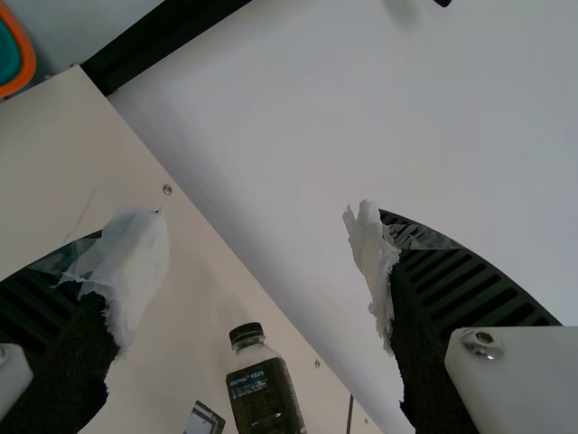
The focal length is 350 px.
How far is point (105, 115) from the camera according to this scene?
395 millimetres

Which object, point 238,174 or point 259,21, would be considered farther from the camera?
point 238,174

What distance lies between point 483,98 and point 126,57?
1.244 ft

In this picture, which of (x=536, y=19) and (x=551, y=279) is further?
(x=551, y=279)

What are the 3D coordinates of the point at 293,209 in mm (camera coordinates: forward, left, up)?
(511, -7, 3)

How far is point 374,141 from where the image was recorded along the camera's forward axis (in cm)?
41.9

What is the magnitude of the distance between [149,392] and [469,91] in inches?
18.14

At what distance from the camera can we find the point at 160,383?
38.4cm

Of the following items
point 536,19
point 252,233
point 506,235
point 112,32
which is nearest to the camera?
point 536,19

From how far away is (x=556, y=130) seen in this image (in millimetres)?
368

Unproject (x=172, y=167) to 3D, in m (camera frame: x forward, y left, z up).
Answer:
(0.505, 0.168, 0.062)

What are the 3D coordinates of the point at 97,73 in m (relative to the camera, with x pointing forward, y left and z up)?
(0.392, 0.214, 0.154)

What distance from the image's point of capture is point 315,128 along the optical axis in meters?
0.42

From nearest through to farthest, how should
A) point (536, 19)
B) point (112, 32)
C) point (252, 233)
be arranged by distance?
point (536, 19) → point (112, 32) → point (252, 233)

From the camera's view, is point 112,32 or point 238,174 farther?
point 238,174

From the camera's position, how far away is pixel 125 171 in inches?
15.77

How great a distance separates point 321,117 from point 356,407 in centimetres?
64.3

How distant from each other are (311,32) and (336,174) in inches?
6.78

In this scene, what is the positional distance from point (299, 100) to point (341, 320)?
415 millimetres

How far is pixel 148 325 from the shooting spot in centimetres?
38.6

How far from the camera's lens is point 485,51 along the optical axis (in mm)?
336

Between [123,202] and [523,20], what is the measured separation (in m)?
0.44

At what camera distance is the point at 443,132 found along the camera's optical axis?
15.52 inches
